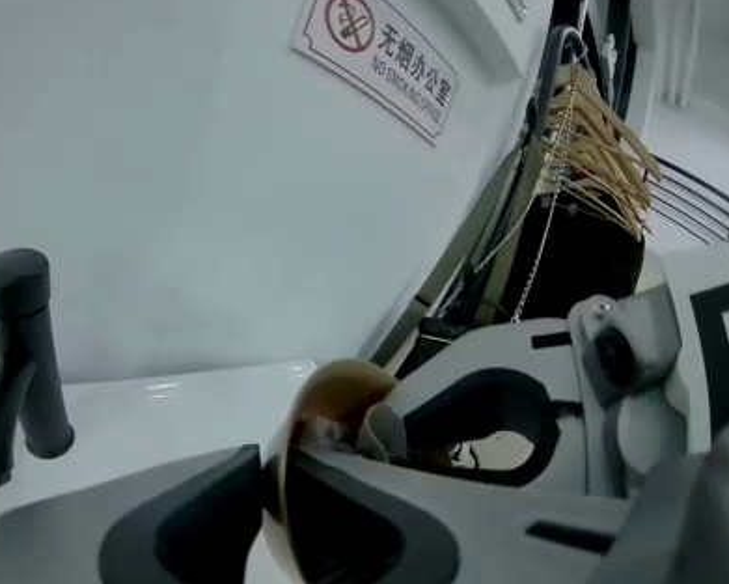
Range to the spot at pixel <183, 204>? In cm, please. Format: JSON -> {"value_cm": 21.4}
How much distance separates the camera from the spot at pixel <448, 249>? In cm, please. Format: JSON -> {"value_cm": 50.3}
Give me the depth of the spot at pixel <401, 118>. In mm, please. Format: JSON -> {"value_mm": 348}
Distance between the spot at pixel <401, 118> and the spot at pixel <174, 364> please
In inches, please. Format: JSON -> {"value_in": 16.7}
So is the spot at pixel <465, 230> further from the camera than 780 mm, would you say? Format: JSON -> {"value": false}
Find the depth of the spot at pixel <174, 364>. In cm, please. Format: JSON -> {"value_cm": 27.6}
